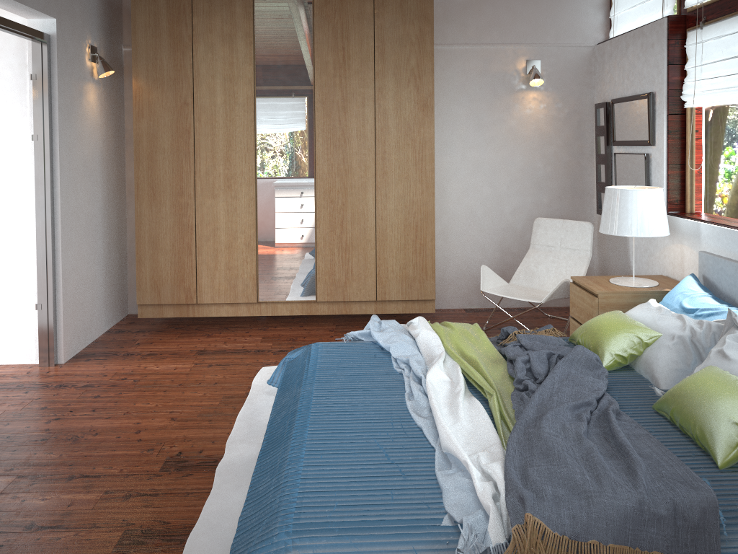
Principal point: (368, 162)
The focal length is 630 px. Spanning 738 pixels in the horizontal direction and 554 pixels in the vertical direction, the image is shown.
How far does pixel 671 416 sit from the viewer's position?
2347mm

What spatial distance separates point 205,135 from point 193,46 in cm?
65

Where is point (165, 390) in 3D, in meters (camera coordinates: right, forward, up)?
(-1.15, 3.55, -1.29)

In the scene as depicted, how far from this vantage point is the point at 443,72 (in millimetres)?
5222

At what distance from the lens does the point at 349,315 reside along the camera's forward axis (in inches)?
200

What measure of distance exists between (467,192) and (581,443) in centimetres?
336

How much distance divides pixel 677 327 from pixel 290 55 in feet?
9.97

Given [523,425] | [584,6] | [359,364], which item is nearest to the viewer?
[523,425]

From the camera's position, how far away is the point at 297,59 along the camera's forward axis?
15.1ft

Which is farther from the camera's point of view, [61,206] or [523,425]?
[61,206]

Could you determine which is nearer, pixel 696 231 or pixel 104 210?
pixel 696 231

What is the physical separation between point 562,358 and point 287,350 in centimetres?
219

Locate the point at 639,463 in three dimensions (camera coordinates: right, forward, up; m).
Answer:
(0.78, 1.82, -0.87)

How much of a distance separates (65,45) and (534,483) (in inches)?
148

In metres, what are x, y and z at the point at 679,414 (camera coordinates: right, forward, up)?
(1.13, 2.29, -0.92)

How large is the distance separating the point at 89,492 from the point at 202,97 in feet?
8.97

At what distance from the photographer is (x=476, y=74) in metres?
5.23

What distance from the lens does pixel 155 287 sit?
4598 mm

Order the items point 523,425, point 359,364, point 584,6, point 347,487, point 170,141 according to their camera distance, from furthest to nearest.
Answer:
point 584,6
point 170,141
point 359,364
point 523,425
point 347,487

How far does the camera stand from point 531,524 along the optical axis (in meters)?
1.62

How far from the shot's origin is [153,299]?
15.1ft

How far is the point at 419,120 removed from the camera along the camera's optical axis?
4.63 metres

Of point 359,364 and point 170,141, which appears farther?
point 170,141
